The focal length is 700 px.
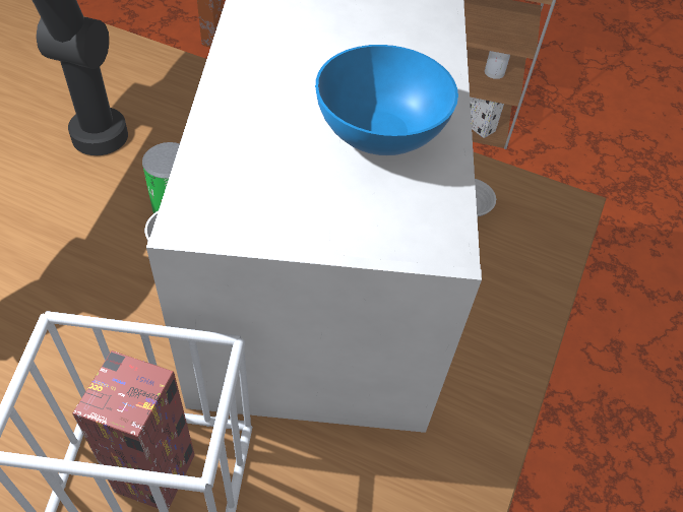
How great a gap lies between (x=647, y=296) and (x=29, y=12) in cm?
182.7

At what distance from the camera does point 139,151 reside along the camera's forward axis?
1.18m

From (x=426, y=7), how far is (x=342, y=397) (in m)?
0.51

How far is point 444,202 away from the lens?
70.2 cm

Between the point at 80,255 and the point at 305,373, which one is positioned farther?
the point at 80,255

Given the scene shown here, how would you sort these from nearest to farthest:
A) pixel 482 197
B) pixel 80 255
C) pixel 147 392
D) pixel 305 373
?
pixel 147 392, pixel 305 373, pixel 80 255, pixel 482 197

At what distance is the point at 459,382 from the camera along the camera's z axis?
94.8 centimetres

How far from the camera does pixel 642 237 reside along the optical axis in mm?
2296

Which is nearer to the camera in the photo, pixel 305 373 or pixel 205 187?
pixel 205 187

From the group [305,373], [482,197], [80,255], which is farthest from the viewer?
[482,197]

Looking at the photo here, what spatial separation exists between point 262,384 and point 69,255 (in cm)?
40.2

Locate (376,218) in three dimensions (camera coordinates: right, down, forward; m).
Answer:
(0.034, -0.036, 0.683)

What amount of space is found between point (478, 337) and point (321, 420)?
25.7 centimetres

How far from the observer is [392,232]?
674mm

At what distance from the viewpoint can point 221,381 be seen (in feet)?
2.74

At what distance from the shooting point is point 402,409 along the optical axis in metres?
0.86

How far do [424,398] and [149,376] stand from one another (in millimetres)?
321

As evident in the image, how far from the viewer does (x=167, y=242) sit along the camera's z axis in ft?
2.13

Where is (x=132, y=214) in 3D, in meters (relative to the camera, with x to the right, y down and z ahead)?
(-0.326, -0.064, 1.095)

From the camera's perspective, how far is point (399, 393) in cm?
82.5

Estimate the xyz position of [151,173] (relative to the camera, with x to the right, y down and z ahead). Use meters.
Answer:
(-0.271, -0.119, 1.005)

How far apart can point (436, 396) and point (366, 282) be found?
23.2 centimetres
